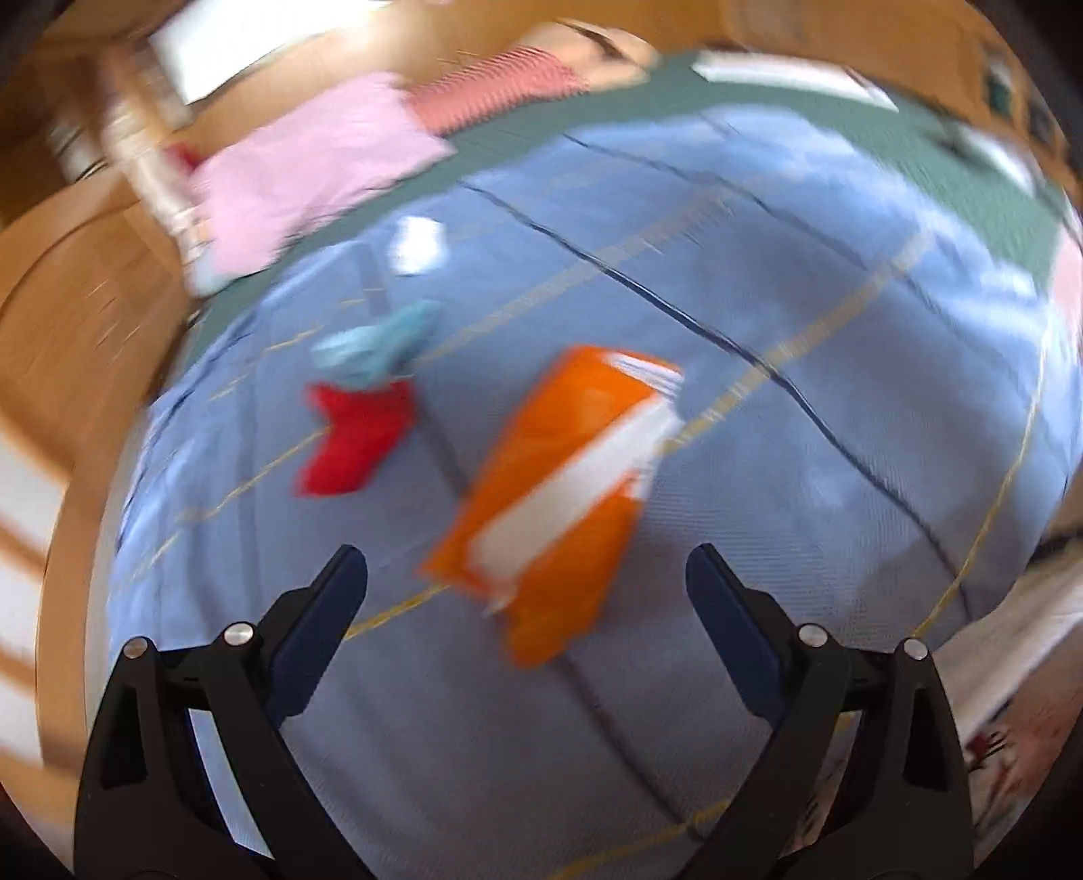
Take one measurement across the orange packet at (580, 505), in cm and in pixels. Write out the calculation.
Real span ≈ 6.8 cm
Edges: (490, 453), (631, 535)
Apparent span = √((631 − 490)² + (535 − 453)²) = 163 px
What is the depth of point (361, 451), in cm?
23.0
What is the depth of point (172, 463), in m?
0.34
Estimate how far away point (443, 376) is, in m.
0.27
